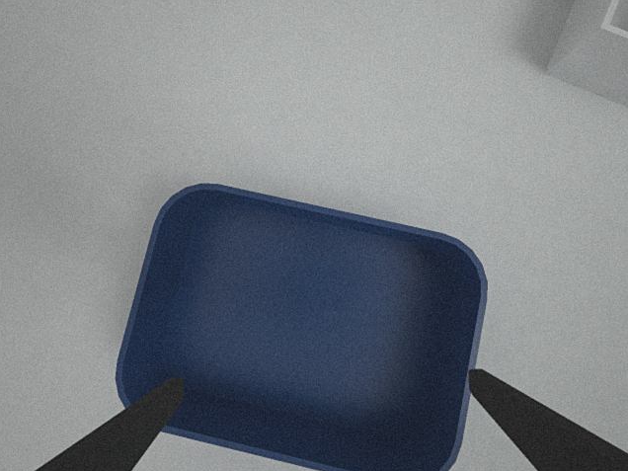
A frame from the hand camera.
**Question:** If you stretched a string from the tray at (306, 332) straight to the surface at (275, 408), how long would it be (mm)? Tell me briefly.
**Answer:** Taking depth into account, the tray at (306, 332) and the surface at (275, 408) are 48 mm apart.

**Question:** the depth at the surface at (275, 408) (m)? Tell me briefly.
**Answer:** Looking through the camera, the surface at (275, 408) is about 0.180 m away.

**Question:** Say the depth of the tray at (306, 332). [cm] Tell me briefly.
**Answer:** Measured from the camera, the tray at (306, 332) is 18.4 cm away.

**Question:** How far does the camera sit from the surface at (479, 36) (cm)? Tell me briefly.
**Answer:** The surface at (479, 36) lies at roughly 20.2 cm from the camera.

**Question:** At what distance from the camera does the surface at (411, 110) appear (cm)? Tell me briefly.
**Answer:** The distance from the camera to the surface at (411, 110) is 19.8 cm.

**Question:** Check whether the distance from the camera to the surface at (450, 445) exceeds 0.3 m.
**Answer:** no

